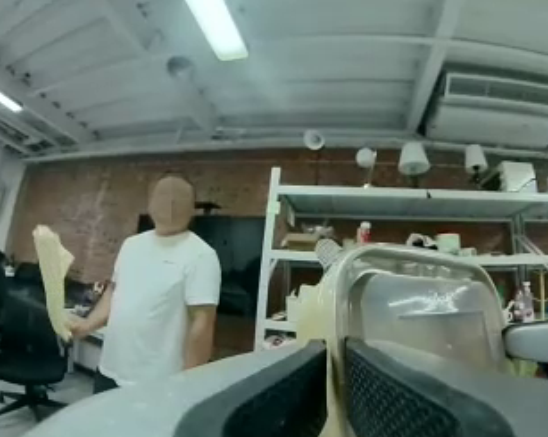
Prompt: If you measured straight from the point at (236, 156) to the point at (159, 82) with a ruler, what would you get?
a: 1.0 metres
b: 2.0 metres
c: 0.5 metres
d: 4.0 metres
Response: a

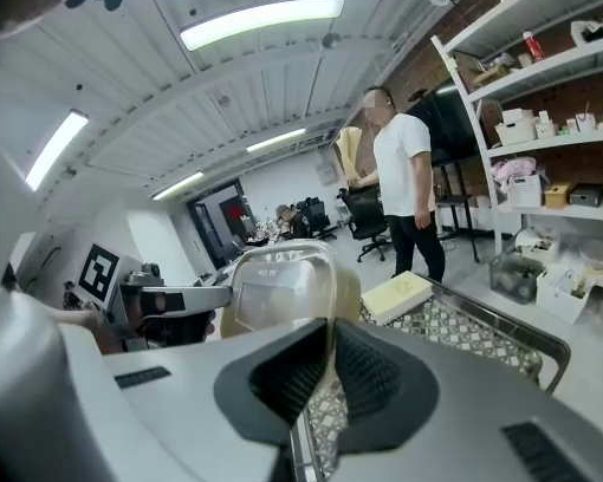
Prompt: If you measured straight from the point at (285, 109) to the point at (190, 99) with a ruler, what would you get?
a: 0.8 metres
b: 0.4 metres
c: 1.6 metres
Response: c

